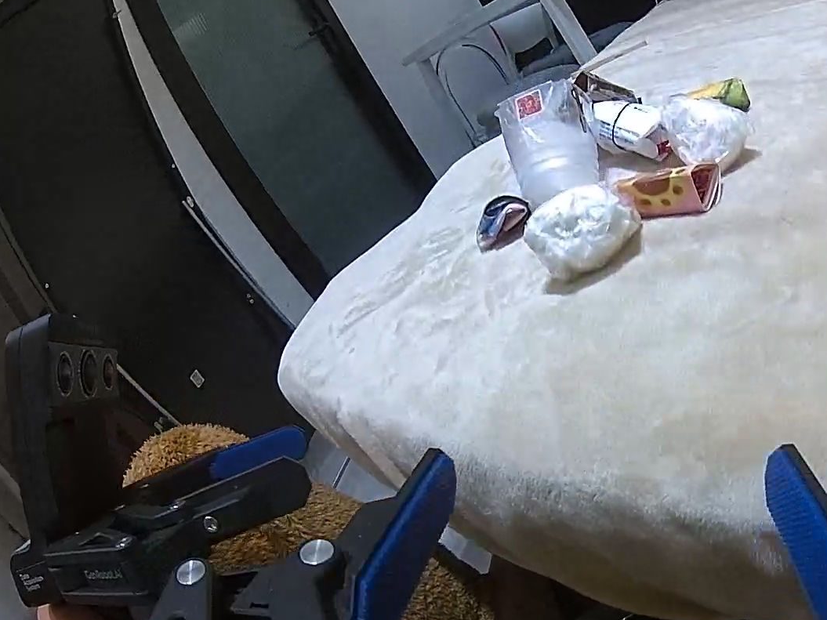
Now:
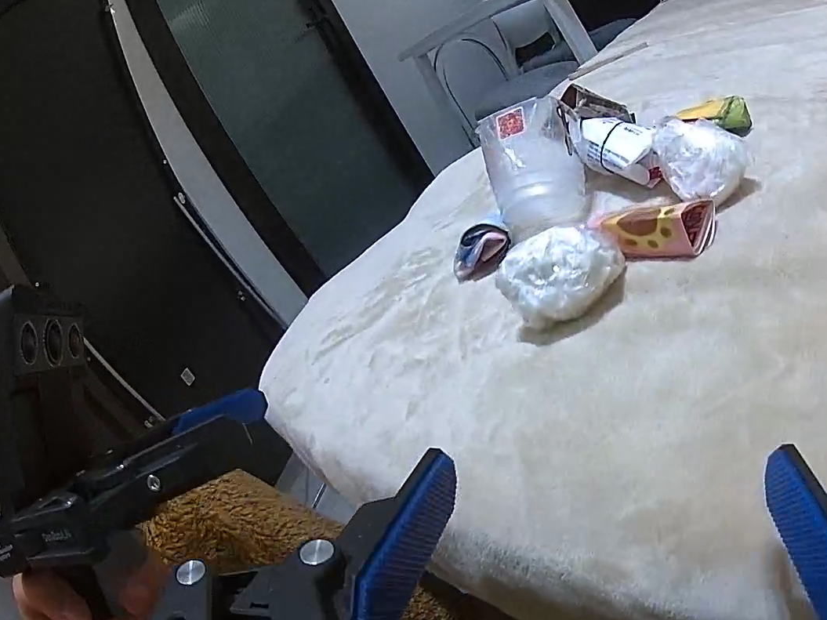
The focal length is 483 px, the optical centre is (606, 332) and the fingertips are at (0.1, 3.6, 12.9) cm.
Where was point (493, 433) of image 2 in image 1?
[523, 373]
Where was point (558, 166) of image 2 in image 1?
[574, 142]
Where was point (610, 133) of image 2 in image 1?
[620, 113]
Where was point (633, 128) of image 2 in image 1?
[642, 108]
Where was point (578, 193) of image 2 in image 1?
[593, 167]
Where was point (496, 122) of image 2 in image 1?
[515, 104]
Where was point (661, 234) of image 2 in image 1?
[673, 192]
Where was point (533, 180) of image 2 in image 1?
[551, 154]
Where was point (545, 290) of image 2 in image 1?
[570, 242]
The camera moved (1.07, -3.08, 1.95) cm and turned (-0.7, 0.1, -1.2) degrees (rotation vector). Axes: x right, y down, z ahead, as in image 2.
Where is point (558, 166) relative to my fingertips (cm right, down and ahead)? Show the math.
In image 1: (574, 142)
Lens distortion: too large to triangulate
Depth ≈ 29.8 cm
Right of the camera ≈ -3.1 cm
Down from the camera ≈ -10.7 cm
Offset = (right, down, depth) − fingertips = (-3.1, -10.7, 29.8) − (0.1, 3.6, 12.9) = (-3.2, -14.3, 16.9) cm
Would the fingertips close on that exact spot? no
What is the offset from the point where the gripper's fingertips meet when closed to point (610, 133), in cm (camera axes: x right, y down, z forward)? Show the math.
In image 1: (620, 113)
Lens distortion: too large to triangulate
Depth ≈ 31.0 cm
Right of the camera ≈ 0.3 cm
Down from the camera ≈ -13.6 cm
Offset = (right, down, depth) − fingertips = (0.3, -13.6, 31.0) − (0.1, 3.6, 12.9) = (0.2, -17.2, 18.1) cm
Would the fingertips close on that exact spot? no
